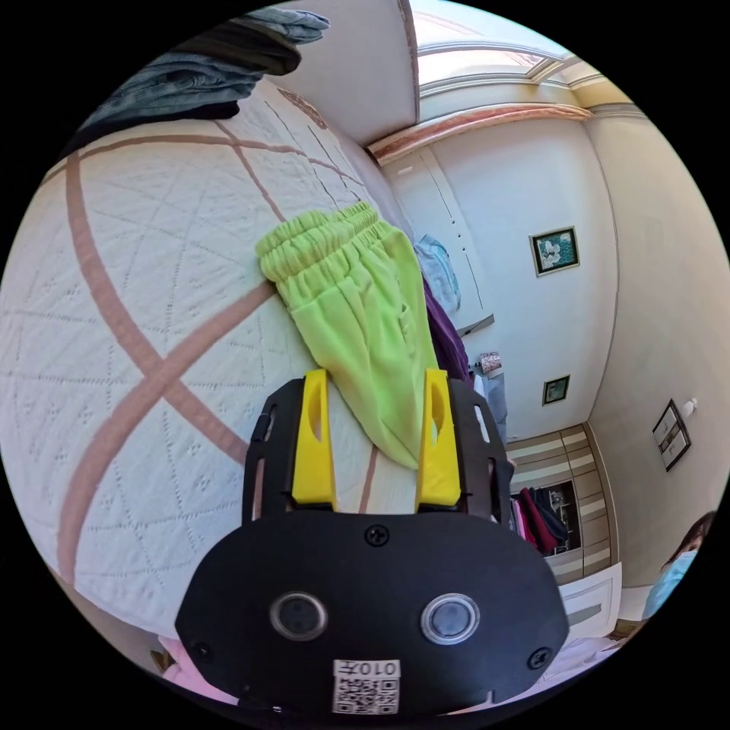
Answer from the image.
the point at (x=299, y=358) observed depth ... 0.6 feet
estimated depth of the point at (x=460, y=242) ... 6.1 feet
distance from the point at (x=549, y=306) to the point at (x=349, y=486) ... 10.2 feet
